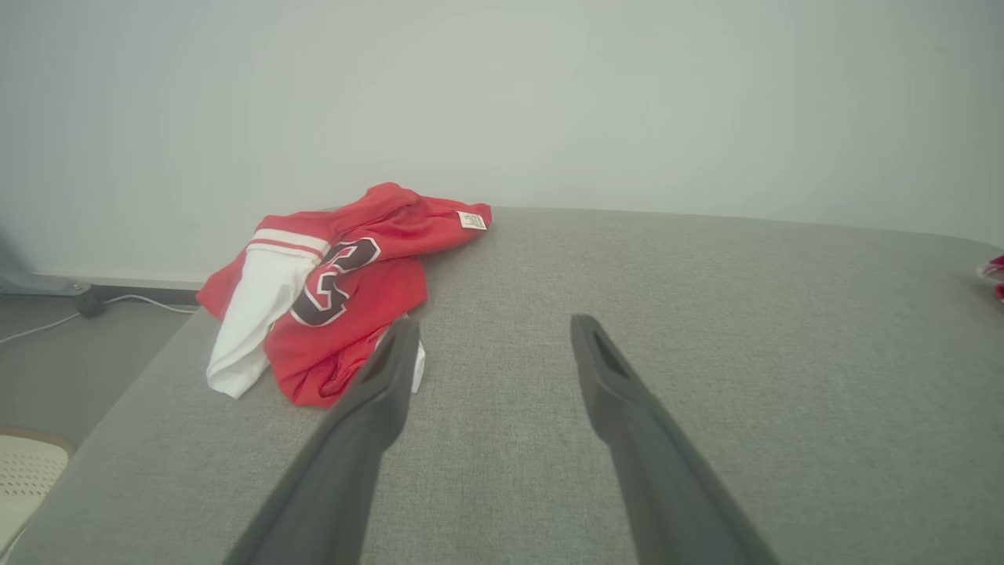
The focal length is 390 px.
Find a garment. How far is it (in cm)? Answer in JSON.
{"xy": [322, 281], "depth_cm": 26.3}
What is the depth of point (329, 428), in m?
0.07
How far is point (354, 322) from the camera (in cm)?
28.3
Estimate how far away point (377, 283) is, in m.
0.31
